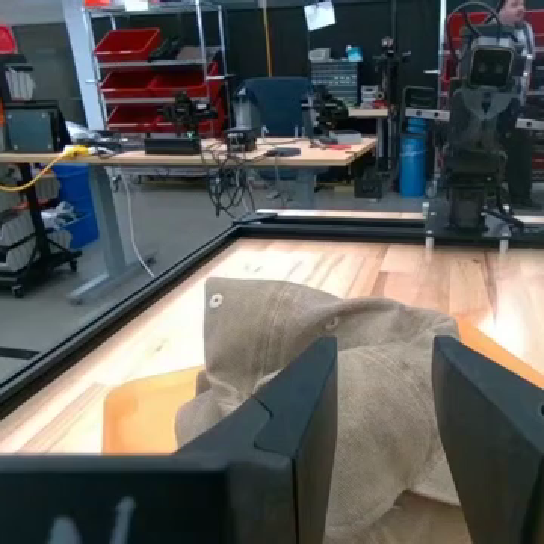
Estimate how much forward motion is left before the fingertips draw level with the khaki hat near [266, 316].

5.6 in

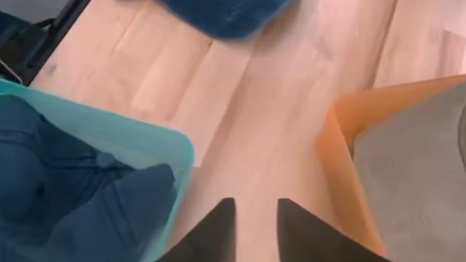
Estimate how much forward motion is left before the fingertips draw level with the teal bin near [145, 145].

6.4 in

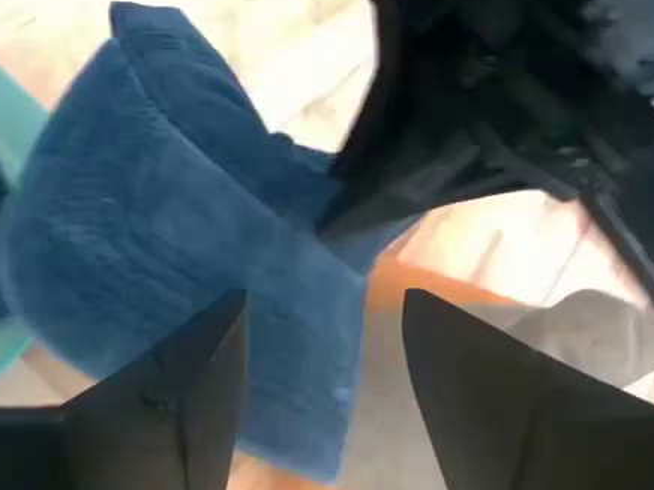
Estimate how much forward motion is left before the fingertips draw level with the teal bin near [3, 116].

6.0 in

